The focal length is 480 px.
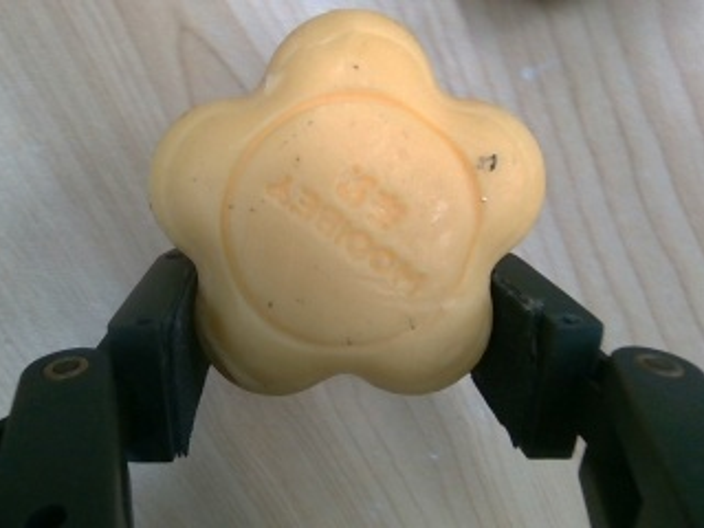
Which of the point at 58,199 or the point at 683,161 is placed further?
the point at 683,161

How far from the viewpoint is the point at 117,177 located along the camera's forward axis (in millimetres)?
116

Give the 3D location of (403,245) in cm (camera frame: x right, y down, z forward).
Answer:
(0.7, -0.3, 6.9)

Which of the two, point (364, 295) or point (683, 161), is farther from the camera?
point (683, 161)

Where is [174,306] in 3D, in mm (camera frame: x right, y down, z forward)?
(-26, 6, 69)

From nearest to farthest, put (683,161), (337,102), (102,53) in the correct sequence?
(337,102) < (102,53) < (683,161)

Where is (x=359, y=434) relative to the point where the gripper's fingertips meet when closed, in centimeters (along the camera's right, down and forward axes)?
(0.4, 4.2, 2.4)

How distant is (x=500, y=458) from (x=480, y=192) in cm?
10.3

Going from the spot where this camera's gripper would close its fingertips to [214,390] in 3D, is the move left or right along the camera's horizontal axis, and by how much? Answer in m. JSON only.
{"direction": "left", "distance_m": 0.036}

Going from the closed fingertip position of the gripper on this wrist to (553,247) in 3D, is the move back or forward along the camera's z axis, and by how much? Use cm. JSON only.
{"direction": "forward", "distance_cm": 2.4}

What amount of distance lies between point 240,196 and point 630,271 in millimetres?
119

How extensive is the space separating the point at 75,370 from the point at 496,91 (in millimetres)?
116

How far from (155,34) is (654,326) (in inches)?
6.18

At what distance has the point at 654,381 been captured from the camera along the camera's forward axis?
6.6 centimetres

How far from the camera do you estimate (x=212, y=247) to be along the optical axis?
7.0cm

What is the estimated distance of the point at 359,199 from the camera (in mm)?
66

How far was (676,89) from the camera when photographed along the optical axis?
5.28 inches

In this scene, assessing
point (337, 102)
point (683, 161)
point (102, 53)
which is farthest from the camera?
point (683, 161)

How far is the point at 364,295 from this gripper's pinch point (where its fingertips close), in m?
0.043

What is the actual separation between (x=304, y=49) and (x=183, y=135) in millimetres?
22

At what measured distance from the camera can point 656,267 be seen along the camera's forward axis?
0.142m

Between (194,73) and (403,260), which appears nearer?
(403,260)

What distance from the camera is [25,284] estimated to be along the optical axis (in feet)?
0.381

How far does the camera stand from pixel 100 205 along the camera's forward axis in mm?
116

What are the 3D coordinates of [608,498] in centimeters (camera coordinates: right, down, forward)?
(3.4, 3.2, 6.7)

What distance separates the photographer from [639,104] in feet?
0.437

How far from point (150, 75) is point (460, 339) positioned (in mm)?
96
